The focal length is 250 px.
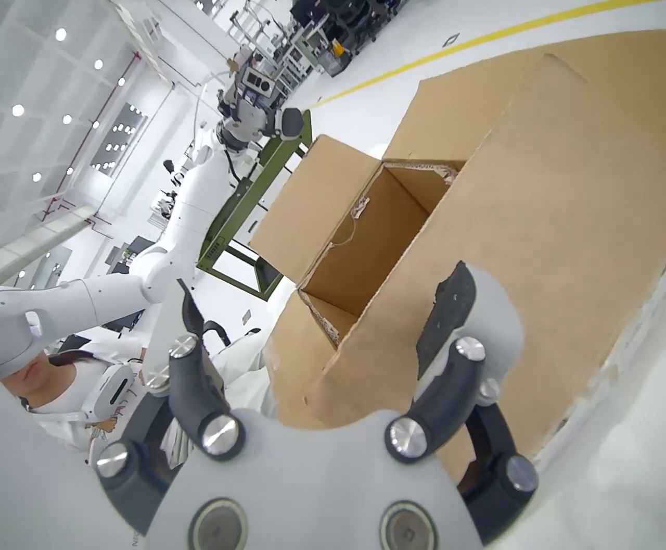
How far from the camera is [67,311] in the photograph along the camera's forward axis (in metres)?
0.397

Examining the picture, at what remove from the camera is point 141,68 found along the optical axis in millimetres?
5089

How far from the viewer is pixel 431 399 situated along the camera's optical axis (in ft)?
0.206

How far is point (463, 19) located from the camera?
1.814m

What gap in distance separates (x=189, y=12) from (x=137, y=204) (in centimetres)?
387.1

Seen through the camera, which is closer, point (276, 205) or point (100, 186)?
point (276, 205)

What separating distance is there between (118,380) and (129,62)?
300.82 inches

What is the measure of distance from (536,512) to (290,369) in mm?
283

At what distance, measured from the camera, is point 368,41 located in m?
3.087

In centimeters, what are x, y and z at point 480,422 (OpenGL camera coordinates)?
(4.9, -4.8, -7.2)

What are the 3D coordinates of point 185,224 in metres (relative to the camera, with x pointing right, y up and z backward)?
(-0.285, 0.086, -0.513)

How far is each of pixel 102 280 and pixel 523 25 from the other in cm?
242.2

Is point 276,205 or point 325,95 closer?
point 276,205

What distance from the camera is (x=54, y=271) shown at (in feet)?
15.905

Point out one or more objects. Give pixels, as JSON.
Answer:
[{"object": "cardboard", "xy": [520, 218]}]

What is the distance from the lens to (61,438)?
58.4 centimetres

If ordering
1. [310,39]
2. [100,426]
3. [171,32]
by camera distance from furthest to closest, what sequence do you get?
[171,32] > [310,39] > [100,426]

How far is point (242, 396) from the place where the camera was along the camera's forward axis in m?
0.707
